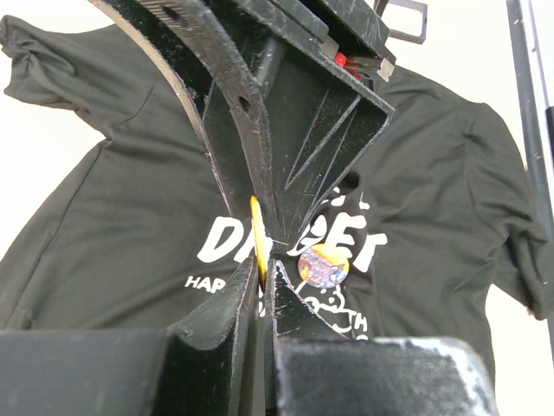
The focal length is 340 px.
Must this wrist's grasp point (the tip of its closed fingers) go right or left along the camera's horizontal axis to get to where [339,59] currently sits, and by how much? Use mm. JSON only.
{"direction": "right", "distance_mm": 31}

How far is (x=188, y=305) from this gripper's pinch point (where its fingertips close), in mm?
59

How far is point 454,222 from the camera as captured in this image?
1.082 feet

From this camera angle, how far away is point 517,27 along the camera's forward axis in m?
0.466

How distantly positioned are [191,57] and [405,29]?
39.9 centimetres

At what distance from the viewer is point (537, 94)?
42.2cm

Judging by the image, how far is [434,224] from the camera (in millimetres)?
331

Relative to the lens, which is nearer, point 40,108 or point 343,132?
point 343,132

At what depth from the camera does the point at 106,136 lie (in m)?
0.328

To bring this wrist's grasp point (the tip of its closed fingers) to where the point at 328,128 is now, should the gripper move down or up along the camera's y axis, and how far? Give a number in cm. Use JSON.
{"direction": "up", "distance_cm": 5.6}

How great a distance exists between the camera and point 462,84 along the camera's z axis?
414mm

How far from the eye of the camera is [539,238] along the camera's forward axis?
1.011 feet

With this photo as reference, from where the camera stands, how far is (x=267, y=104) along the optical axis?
0.385 feet

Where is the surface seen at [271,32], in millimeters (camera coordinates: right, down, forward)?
(-3, -50, 94)

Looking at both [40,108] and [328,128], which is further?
[40,108]

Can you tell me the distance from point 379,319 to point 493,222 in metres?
0.149

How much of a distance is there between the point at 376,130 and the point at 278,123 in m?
0.043

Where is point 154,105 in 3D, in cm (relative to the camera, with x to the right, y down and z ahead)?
(-12.9, -10.6, 33.9)

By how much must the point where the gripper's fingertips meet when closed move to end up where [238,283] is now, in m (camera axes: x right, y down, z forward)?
(-0.006, -0.001, -0.038)

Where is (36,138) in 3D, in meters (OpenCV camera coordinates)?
(-0.242, -0.071, 0.328)

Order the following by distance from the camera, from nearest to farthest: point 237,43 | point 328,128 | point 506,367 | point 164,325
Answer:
point 506,367
point 164,325
point 237,43
point 328,128

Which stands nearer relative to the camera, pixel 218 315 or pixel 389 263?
pixel 218 315

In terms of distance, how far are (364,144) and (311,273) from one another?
6.92 inches

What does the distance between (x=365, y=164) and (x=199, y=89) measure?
0.782ft

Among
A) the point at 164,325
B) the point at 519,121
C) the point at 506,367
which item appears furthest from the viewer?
the point at 519,121

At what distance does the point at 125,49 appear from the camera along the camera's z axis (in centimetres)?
36.5

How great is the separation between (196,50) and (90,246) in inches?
10.04
